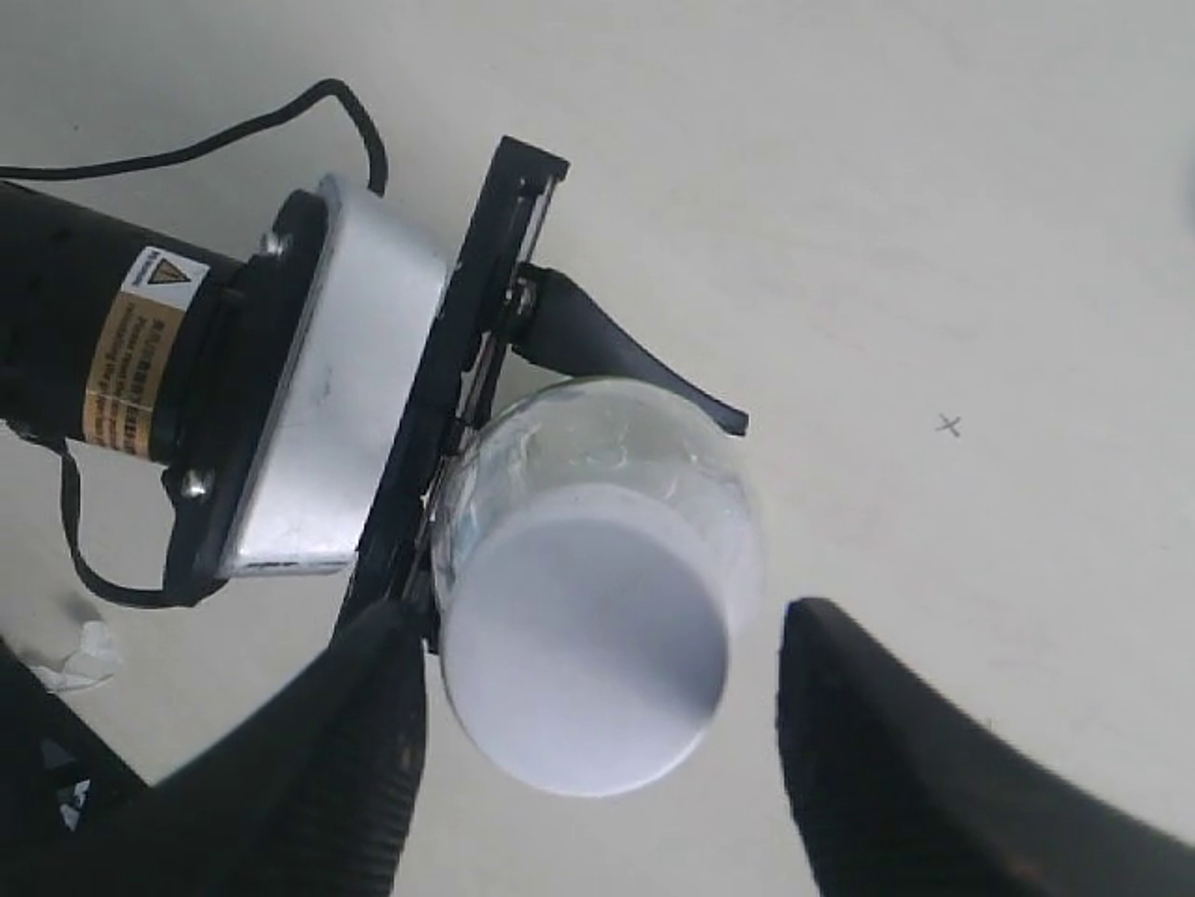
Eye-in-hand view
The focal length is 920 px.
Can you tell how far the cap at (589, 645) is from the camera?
Around 12.3cm
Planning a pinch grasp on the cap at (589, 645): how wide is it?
Around 3.9cm
